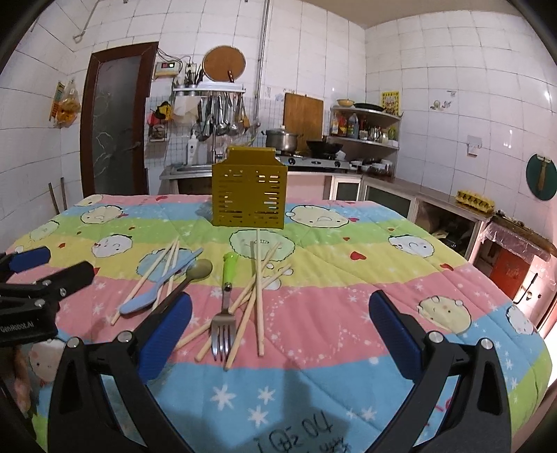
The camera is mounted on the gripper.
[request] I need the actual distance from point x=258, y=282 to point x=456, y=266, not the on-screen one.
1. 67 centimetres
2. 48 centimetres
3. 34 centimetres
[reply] 3. 34 centimetres
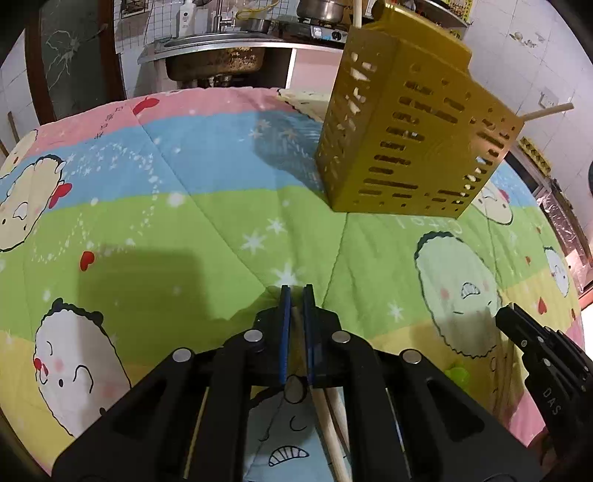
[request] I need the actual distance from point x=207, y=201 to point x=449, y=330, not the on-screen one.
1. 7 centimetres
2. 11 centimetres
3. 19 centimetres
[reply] 3. 19 centimetres
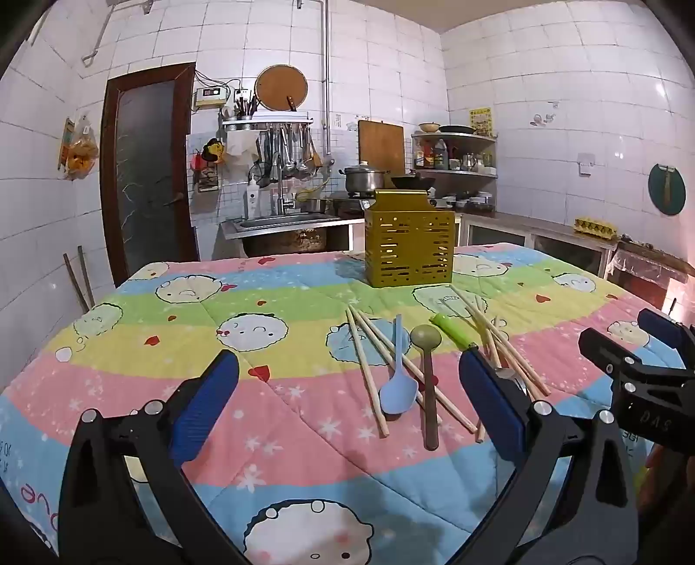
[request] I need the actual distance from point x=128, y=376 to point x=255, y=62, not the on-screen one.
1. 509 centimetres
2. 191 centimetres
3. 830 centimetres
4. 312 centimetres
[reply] 2. 191 centimetres
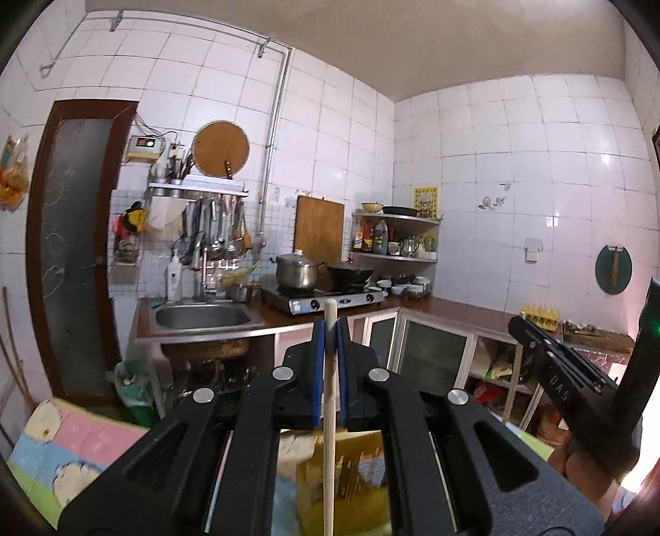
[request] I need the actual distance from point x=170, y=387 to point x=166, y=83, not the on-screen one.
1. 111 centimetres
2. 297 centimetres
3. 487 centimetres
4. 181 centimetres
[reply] 4. 181 centimetres
